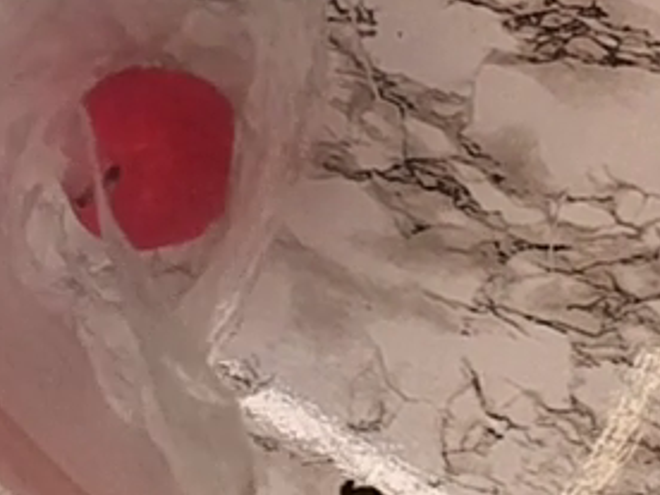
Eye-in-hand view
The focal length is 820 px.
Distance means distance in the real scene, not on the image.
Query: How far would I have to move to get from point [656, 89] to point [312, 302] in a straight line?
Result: approx 6.3 inches
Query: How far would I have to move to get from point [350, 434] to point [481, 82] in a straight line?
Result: approx 6.0 inches
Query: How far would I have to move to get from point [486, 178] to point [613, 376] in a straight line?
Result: approx 3.5 inches
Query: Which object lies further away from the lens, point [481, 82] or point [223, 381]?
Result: The more distant is point [223, 381].
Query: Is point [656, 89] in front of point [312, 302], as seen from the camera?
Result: Yes
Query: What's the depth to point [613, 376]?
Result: 11.4 inches, roughly.
